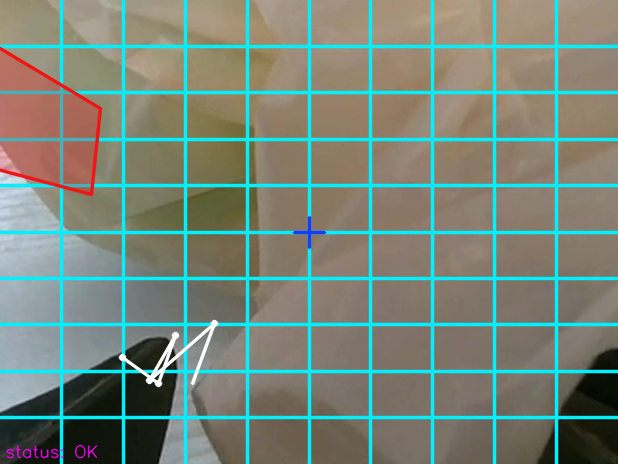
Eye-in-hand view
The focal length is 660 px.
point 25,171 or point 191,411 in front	point 25,171
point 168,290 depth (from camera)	226mm
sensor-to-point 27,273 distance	215mm
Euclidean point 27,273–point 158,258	44mm
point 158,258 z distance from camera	209mm
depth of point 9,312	214mm
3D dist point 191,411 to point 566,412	161mm
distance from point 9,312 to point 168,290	50mm
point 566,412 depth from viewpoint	96mm
